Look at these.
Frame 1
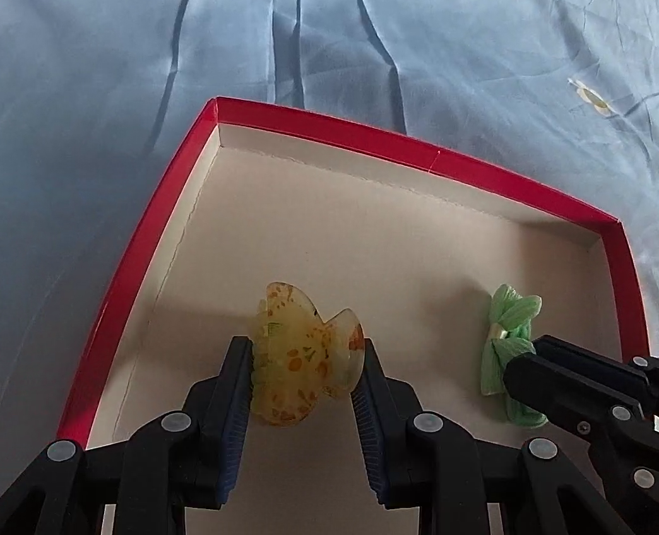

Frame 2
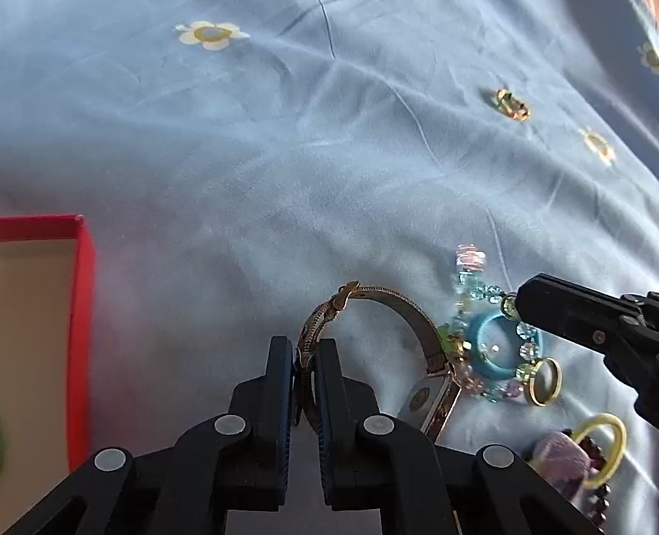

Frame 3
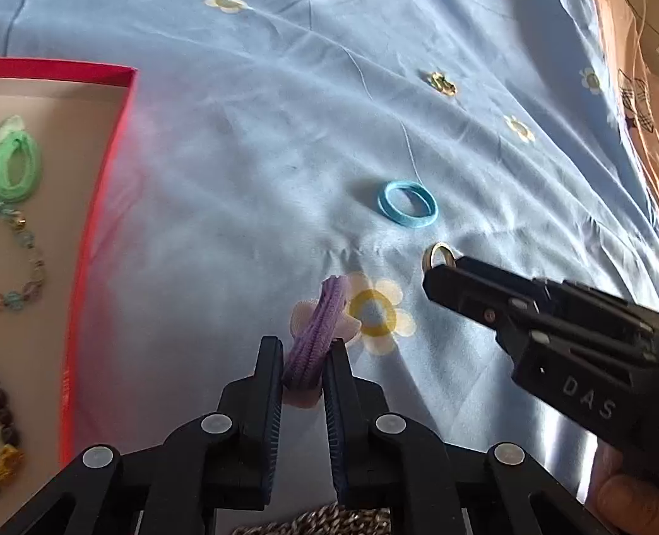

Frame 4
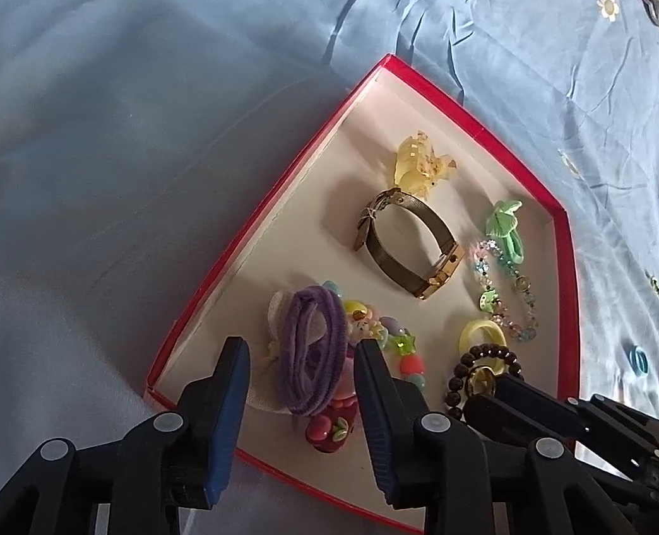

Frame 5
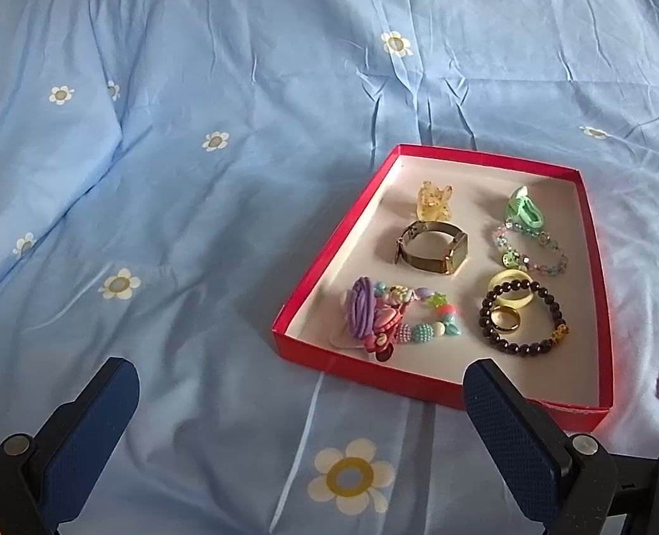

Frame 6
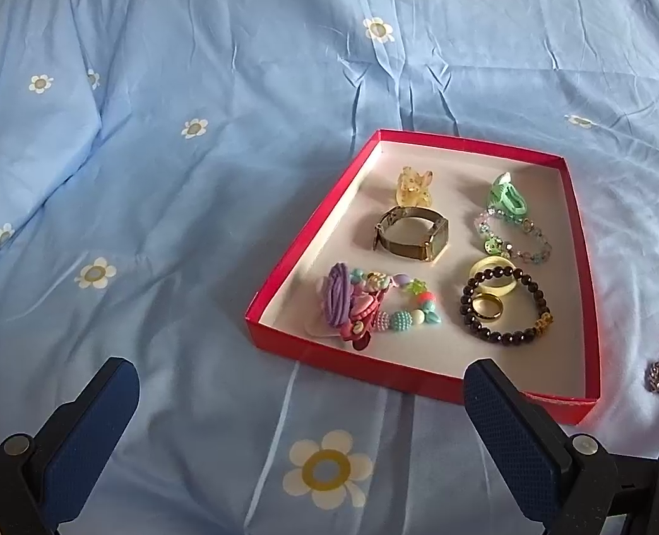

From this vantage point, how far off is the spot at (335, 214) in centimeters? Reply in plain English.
Roughly 33.2 cm.

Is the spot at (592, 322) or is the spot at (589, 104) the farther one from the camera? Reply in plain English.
The spot at (589, 104), I'd say.

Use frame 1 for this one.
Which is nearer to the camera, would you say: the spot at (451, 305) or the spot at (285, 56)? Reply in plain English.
The spot at (451, 305).

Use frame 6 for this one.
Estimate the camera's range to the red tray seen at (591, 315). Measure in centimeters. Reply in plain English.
That's 20.4 cm.

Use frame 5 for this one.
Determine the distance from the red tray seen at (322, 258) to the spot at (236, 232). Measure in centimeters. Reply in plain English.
My estimate is 14.9 cm.

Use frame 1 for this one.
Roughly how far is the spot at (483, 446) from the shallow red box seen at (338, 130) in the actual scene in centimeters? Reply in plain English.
About 12.7 cm apart.

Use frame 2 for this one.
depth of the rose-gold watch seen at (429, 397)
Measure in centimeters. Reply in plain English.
Maybe 12.8 cm.

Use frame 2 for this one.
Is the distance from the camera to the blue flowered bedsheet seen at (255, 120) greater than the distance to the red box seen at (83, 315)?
Yes.

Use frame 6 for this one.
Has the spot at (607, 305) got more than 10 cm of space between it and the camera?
Yes.

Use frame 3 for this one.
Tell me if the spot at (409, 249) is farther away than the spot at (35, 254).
Yes.

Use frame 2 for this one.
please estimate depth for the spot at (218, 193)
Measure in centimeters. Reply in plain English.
I'd estimate 16.0 cm.

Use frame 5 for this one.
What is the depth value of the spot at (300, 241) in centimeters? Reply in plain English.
Roughly 34.1 cm from the viewpoint.

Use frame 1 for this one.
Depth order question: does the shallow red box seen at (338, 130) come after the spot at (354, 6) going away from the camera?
No.

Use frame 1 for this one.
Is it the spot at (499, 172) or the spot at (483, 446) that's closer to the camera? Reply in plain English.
The spot at (483, 446) is nearer the lens.

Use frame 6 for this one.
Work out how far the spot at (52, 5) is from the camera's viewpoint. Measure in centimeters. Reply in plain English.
Close to 51.0 cm.

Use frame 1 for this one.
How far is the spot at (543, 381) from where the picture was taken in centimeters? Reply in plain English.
Somewhere near 11.4 cm.

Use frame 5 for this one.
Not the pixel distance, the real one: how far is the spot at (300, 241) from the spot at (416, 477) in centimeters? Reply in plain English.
Approximately 22.0 cm.

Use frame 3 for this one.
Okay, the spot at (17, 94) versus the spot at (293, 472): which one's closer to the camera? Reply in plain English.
The spot at (293, 472) is the nearer one.

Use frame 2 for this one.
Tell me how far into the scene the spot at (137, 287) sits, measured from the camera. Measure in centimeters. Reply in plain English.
Depth: 14.3 cm.

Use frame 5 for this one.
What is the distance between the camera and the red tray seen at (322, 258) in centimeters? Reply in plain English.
I'd estimate 28.8 cm.

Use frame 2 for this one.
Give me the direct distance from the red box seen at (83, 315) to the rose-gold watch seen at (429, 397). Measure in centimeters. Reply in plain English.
12.7 cm

